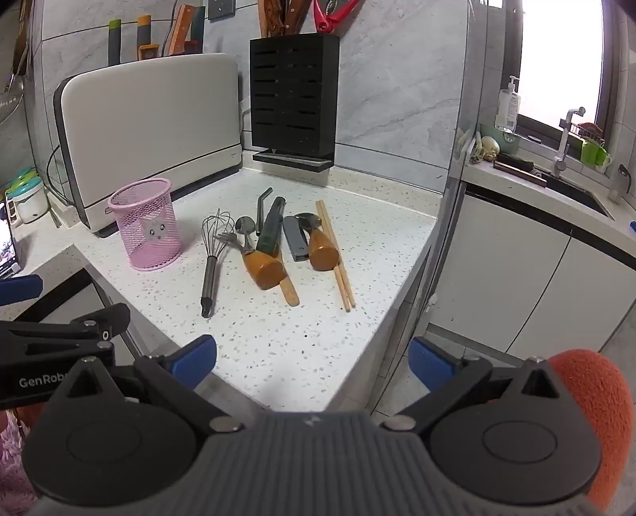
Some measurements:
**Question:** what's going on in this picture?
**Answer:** a black gripper with blue tips is in front of a speckled white kitchen counter with a bunch of utensils on it, and there's a sink off to the right.

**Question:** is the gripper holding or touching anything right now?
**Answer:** no, nothing

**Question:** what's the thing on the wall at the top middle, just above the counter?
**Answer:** it's a black slotted holder with utensils sticking out of it.

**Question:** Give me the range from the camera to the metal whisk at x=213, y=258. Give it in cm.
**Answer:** 33.9 centimeters

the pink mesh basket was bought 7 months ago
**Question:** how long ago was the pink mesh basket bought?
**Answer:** it was bought 7 months ago.

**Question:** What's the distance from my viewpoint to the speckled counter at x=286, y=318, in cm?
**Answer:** 29.1 centimeters

